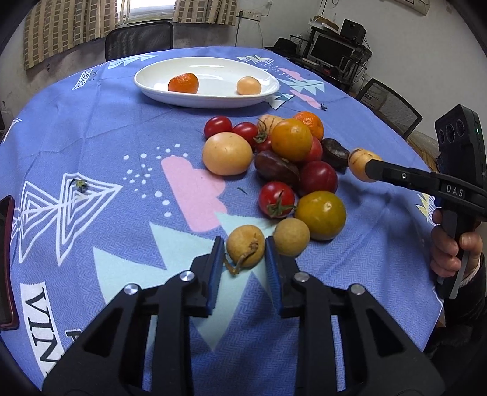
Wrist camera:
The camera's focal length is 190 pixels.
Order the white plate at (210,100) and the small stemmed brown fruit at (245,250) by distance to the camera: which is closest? small stemmed brown fruit
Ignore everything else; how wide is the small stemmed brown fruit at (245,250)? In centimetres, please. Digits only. 2.5
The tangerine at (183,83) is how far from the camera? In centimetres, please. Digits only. 21.4
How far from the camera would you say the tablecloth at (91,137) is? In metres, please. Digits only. 0.169
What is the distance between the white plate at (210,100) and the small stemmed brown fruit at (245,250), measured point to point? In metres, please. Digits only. 0.180
